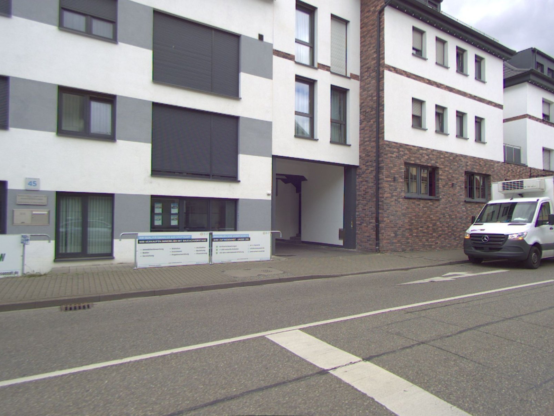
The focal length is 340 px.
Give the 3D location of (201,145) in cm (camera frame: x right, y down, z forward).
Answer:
(-249, -199, 1121)

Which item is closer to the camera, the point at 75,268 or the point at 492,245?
the point at 75,268

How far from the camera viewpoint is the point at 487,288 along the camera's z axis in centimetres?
772

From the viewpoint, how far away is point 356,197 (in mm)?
14798

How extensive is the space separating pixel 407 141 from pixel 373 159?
181 cm

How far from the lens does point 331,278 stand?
9209mm

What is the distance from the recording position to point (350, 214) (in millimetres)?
14791

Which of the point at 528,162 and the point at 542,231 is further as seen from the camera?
the point at 528,162

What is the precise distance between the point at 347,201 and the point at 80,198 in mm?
10207

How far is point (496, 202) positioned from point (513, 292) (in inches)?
251

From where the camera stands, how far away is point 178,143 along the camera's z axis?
10.8 m

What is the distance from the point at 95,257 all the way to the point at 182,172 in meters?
3.51

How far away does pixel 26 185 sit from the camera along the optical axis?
8577mm

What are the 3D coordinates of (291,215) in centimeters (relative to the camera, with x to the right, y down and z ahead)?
(77, 40, 1877)

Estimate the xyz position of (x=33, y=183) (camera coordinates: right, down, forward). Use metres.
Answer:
(-6.30, -0.61, 8.63)

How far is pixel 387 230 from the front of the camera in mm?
13776

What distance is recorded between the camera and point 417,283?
331 inches

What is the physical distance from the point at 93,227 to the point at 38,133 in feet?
9.02

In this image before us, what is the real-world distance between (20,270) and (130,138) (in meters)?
4.37

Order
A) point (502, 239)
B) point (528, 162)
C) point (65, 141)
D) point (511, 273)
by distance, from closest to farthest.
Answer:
point (65, 141) < point (511, 273) < point (502, 239) < point (528, 162)

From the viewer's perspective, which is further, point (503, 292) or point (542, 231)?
point (542, 231)

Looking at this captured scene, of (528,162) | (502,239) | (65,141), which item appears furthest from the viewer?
(528,162)

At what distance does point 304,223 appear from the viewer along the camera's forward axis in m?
17.5
